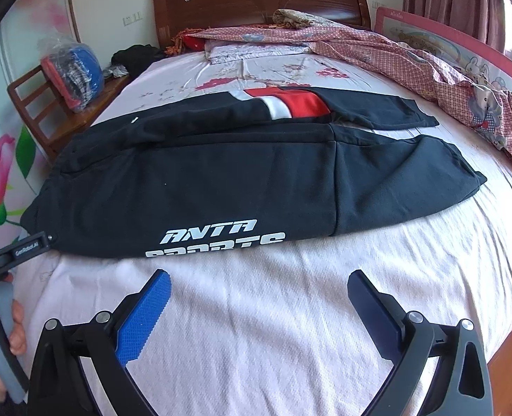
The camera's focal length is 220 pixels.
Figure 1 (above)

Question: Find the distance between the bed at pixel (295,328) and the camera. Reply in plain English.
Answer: Approximately 6.0 inches.

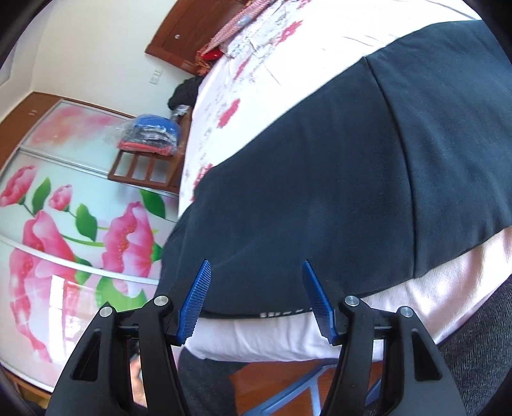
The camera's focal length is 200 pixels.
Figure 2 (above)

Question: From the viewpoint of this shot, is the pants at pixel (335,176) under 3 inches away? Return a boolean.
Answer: False

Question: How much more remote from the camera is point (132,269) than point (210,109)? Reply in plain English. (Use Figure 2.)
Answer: Approximately 17.3 inches.

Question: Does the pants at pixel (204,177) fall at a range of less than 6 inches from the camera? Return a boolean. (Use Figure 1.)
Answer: False

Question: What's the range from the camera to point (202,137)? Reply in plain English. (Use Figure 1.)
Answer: The camera is 12.1 inches from point (202,137).

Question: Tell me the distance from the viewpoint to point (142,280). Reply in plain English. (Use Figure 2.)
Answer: 42.8 inches.

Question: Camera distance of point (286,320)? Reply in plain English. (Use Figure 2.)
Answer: It's 7.3 inches away.

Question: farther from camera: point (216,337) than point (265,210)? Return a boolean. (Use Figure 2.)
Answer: True

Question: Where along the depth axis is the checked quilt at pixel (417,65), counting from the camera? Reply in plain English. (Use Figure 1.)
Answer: 16.7 inches.

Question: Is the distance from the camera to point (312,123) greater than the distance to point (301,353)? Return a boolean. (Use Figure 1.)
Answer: True

